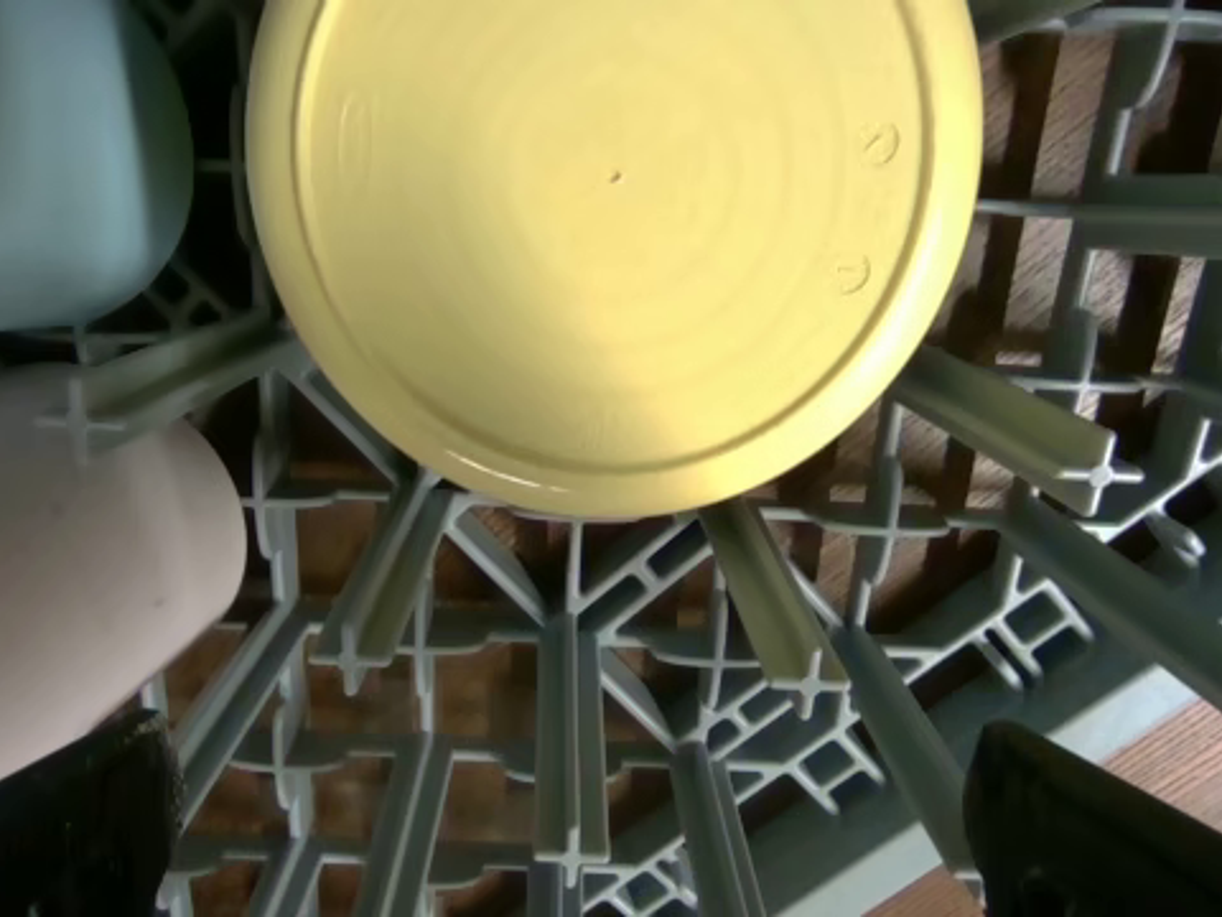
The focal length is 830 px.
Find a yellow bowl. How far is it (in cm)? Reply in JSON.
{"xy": [612, 202], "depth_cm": 10.9}
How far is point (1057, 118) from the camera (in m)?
0.189
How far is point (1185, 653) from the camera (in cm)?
14.5
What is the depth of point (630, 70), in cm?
10.4
